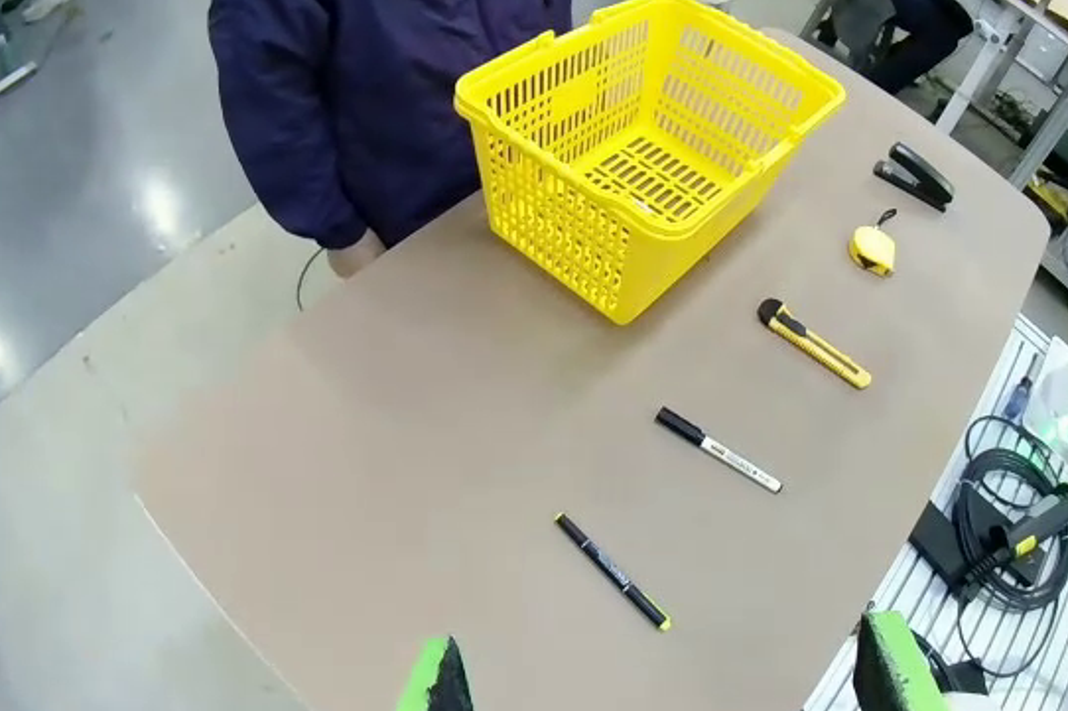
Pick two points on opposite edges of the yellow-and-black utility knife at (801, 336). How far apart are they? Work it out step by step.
Real size ≈ 14.3 cm
Edge pixels: (762, 304), (864, 388)
Apparent size = √((864 − 762)² + (388 − 304)²) = 132 px
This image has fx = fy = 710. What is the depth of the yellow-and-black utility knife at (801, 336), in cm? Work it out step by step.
Depth = focal length × real size / apparent size = 710 × 14.3 / 132 = 76.9 cm
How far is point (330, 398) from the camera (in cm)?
62.5
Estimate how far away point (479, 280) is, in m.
0.714
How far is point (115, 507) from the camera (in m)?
1.364
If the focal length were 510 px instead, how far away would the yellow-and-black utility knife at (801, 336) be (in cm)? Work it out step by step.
Depth = focal length × real size / apparent size = 510 × 14.3 / 132 = 55.2 cm
